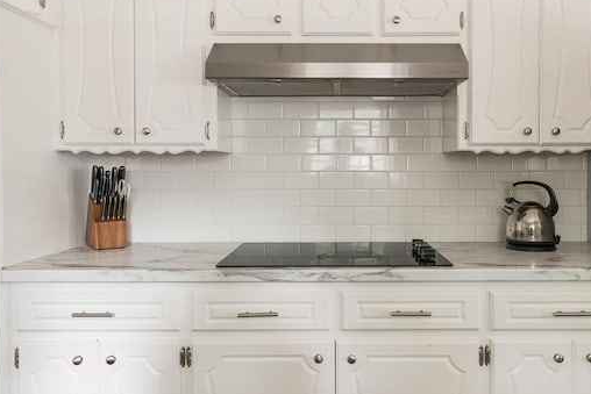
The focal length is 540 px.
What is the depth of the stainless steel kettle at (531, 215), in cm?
249.6
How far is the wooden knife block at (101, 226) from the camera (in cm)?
256.8
